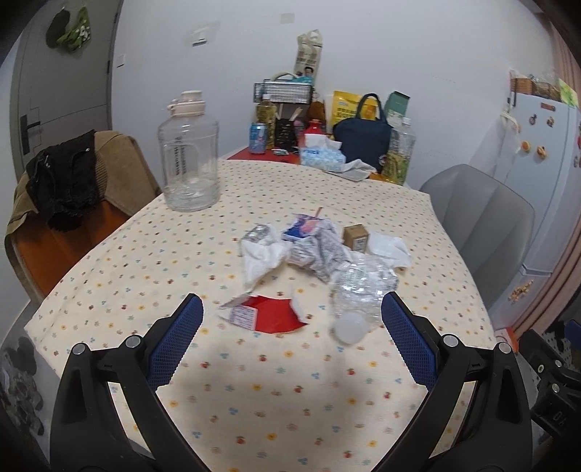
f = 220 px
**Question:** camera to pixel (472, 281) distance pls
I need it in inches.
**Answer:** Approximately 12.0 in.

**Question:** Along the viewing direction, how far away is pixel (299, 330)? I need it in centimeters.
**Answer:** I'd estimate 22.1 cm.

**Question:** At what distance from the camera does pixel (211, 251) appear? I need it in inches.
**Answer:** 12.3 in from the camera.

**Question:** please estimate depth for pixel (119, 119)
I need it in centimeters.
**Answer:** Looks like 108.7 cm.

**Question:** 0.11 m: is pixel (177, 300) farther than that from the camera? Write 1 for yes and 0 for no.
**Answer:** 1

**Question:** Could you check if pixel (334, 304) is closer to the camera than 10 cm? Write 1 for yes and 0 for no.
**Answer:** 0

